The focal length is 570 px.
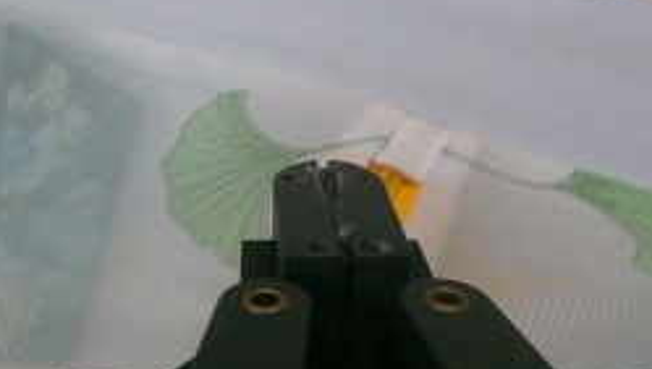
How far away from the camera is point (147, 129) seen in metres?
0.16

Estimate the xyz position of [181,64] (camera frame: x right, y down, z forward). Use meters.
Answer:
(-0.044, -0.037, 0.172)

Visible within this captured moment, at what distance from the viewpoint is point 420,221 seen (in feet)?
0.45

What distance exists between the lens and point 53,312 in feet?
0.43

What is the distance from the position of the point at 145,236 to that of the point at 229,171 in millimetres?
27

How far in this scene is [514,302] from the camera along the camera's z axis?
0.412 feet

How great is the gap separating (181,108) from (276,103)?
27 mm

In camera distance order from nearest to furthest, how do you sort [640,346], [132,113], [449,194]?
[640,346]
[449,194]
[132,113]

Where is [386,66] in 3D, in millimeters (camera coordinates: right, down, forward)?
(17, -34, 167)

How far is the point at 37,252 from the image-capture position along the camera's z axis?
0.453 feet

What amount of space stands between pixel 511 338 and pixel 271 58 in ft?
0.42

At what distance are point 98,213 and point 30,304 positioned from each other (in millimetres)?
27

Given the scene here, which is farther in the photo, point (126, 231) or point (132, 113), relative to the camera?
point (132, 113)

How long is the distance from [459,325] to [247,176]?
91 millimetres

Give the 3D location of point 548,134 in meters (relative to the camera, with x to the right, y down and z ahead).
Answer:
(0.056, -0.012, 0.147)

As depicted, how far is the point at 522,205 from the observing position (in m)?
0.14

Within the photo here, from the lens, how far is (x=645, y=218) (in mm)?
131

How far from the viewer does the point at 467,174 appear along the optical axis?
0.14 m

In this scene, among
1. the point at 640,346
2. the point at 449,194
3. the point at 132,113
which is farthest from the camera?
the point at 132,113

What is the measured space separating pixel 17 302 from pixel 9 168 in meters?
0.04

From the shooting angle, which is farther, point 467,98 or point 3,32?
point 3,32

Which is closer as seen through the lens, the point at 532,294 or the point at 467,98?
the point at 532,294

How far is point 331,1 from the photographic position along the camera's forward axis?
0.605ft
